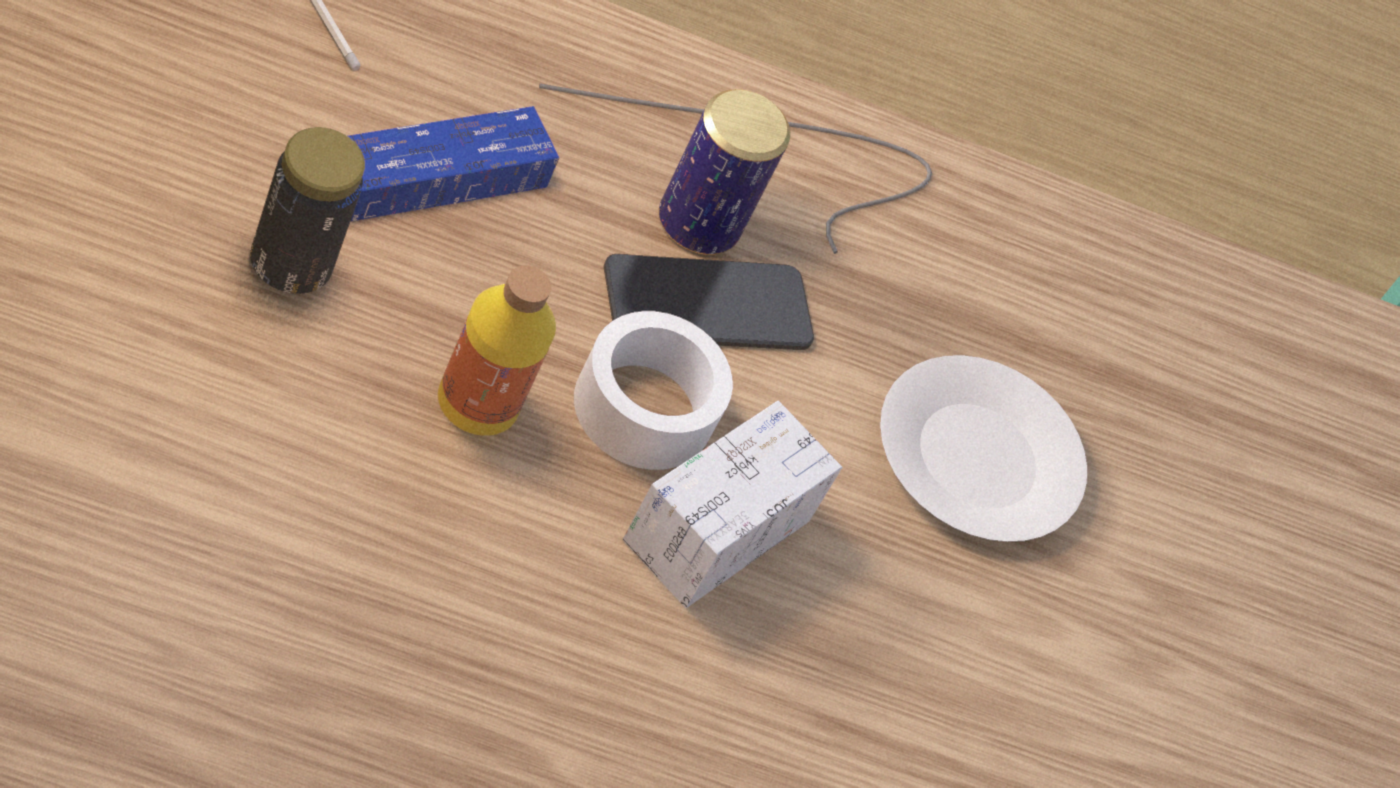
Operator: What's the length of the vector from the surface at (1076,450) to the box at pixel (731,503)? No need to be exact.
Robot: 1 foot.
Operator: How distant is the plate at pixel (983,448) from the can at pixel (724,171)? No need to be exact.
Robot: 1 foot.
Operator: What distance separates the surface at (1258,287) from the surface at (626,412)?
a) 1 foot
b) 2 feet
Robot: b
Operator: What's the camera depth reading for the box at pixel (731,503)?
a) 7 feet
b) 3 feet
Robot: a
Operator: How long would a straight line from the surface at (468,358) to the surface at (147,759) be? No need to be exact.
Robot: 1 foot.
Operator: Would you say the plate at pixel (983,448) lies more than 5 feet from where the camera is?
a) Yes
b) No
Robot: a
